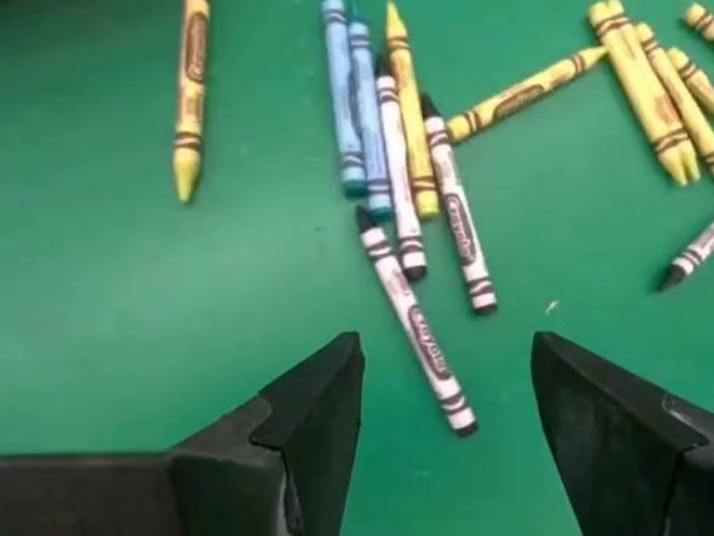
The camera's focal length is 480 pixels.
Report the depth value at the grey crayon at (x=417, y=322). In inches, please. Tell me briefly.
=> In this image, the depth of the grey crayon at (x=417, y=322) is roughly 6.7in.
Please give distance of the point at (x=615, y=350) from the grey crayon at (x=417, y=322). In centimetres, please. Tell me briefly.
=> The distance separating the point at (x=615, y=350) and the grey crayon at (x=417, y=322) is roughly 8.5cm.
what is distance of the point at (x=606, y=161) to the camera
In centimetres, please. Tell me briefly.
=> The point at (x=606, y=161) lies at roughly 19.9cm from the camera.
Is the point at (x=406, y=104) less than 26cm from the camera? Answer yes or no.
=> Yes
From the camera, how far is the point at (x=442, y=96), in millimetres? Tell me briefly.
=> The camera sees the point at (x=442, y=96) at a depth of 194mm.
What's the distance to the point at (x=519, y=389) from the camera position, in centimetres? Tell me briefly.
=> The distance between the lens and the point at (x=519, y=389) is 17.7cm.
